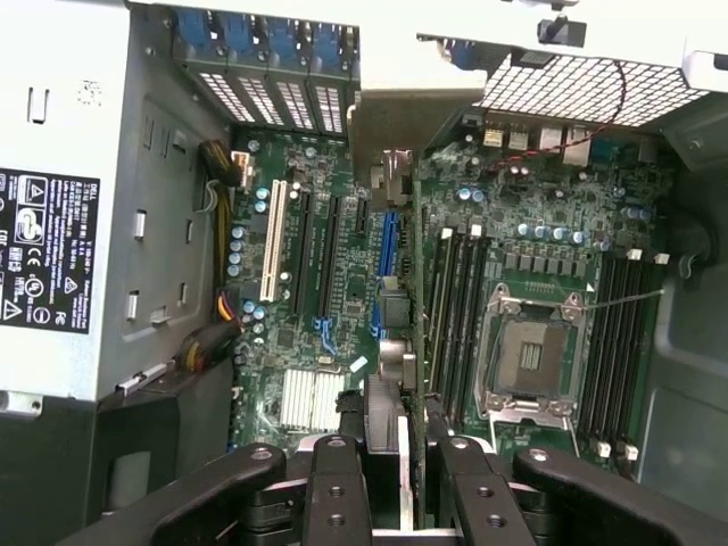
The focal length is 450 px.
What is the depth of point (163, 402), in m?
0.211
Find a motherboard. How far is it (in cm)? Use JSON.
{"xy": [542, 255], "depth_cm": 33.0}
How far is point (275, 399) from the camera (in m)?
0.330
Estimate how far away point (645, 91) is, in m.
0.237
